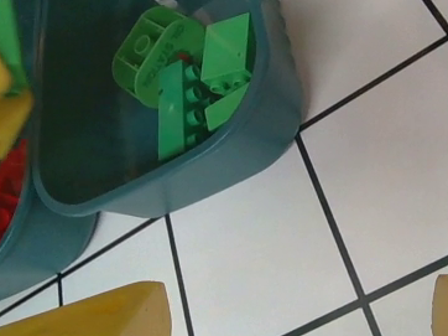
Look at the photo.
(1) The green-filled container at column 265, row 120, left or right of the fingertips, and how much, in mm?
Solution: My estimate is 14 mm left.
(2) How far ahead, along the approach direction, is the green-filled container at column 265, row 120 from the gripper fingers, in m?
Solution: 0.148 m forward.
